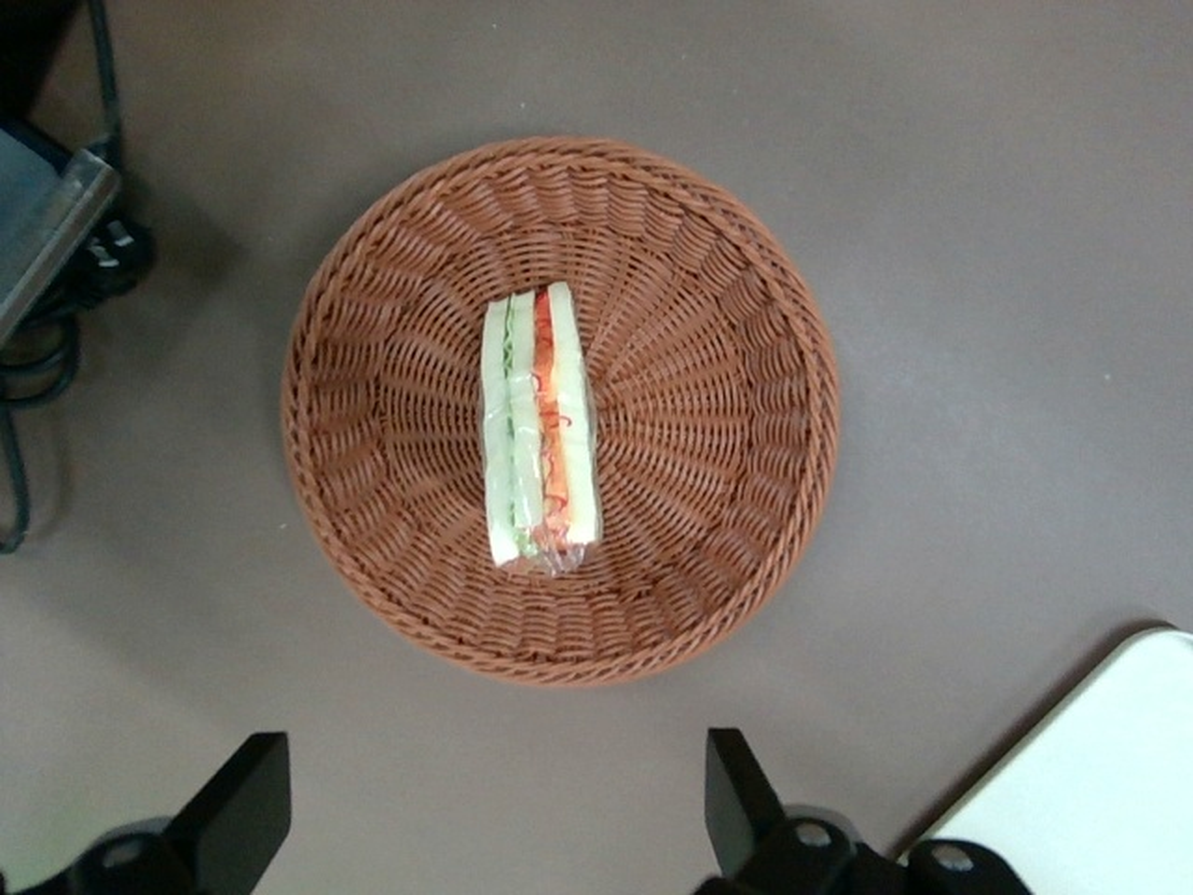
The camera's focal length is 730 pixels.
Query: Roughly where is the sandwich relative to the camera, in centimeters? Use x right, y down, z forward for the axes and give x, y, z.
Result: [-2.9, -1.2, 33.3]
